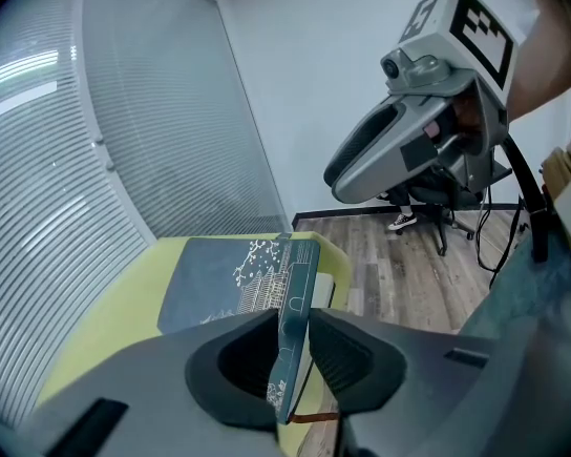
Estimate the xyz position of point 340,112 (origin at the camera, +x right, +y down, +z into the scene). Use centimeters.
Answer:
(41.7, -89.9, 102.8)

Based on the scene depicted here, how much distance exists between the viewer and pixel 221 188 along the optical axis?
2.762 feet

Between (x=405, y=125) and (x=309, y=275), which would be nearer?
(x=405, y=125)

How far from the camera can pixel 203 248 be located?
164 mm

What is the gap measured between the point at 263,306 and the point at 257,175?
114.0 centimetres

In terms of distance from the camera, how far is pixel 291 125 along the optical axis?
44.82 inches

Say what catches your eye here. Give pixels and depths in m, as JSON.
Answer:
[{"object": "lifted cover", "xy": [299, 289], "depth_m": 0.116}]

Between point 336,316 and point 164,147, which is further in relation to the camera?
point 164,147

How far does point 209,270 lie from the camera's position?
0.491ft

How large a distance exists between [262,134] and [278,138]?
13.2cm

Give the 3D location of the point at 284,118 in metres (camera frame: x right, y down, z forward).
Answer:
(-0.010, -0.874, 1.109)

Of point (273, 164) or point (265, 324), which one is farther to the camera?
point (273, 164)

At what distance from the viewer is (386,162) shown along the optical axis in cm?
8.5

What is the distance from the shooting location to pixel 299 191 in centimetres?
148.0

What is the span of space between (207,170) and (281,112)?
2.593 ft

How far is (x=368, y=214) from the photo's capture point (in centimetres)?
149.8

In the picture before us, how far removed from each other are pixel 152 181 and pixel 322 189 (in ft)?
4.244

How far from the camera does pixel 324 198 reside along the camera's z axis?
149.9 centimetres
